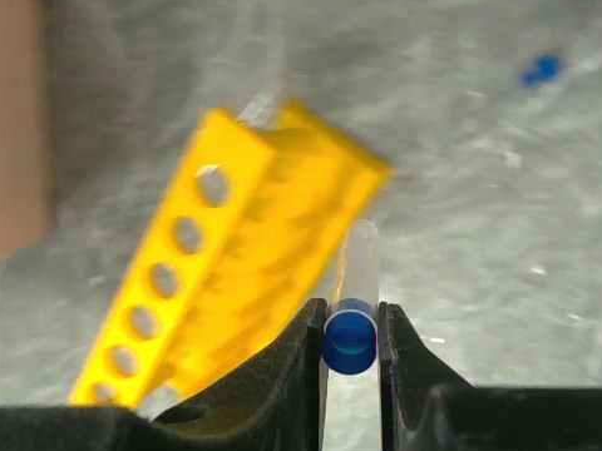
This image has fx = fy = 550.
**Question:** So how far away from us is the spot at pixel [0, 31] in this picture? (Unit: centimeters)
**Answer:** Roughly 38.7 cm.

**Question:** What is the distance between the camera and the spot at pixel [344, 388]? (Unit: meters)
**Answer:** The spot at pixel [344, 388] sits about 0.379 m away.

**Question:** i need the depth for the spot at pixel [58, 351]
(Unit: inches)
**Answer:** I'd estimate 19.2 in.

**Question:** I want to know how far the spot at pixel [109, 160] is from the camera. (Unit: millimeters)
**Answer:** Roughly 421 mm.

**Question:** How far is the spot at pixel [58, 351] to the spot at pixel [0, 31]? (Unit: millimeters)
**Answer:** Approximately 254 mm.

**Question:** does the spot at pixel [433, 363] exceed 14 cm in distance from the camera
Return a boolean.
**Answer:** False

